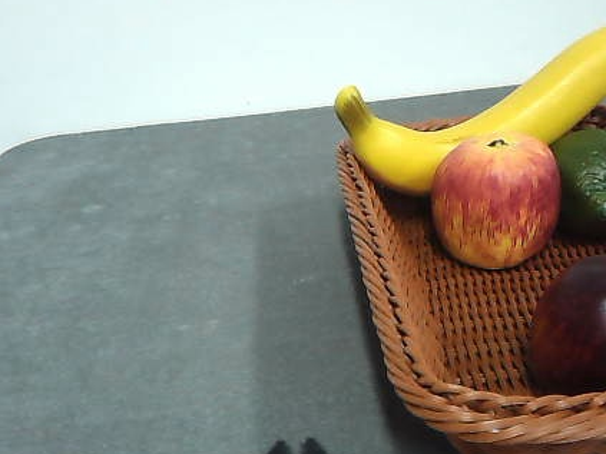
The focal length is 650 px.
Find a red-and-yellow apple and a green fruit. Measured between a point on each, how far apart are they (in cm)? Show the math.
Red-and-yellow apple: pixel (494, 198), depth: about 33.7 cm
Green fruit: pixel (599, 172), depth: about 35.8 cm
Difference across the image: about 6.6 cm
Depth difference = 35.8 - 33.7 = 2.1 cm
Total distance = sqrt(difference across the image^2 + depth difference^2) = sqrt(6.6^2 + 2.1^2) = 6.9 cm
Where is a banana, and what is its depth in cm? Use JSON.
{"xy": [398, 155], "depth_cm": 38.7}
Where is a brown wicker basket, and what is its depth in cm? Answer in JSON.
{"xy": [450, 320], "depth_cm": 33.6}
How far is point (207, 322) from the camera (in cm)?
37.4
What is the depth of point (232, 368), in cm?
33.5
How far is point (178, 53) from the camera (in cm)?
66.3
